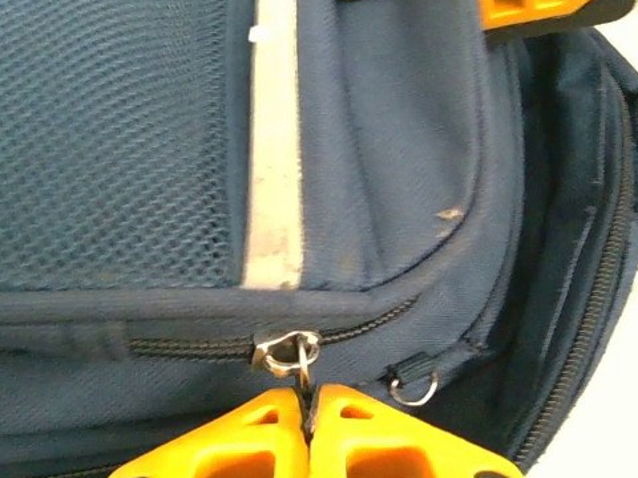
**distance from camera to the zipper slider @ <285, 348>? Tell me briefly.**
96 mm, roughly.

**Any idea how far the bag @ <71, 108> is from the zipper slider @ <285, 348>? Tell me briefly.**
Just about 55 mm.

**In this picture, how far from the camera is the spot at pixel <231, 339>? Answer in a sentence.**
It's roughly 89 mm from the lens.

